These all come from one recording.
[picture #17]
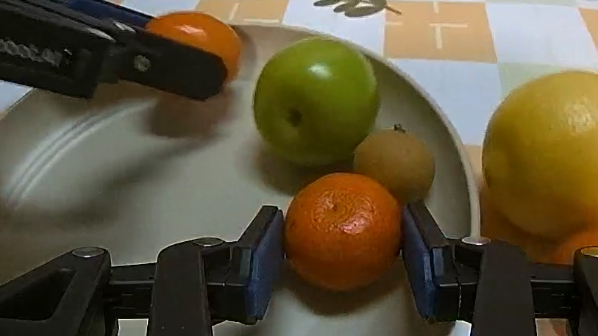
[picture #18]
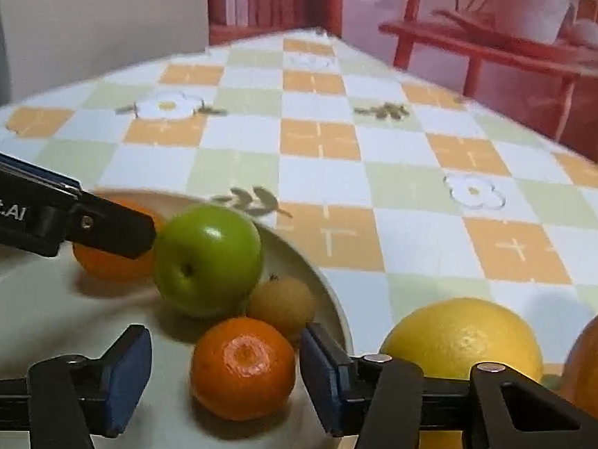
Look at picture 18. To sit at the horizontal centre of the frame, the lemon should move left.
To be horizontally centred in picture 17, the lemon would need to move left.
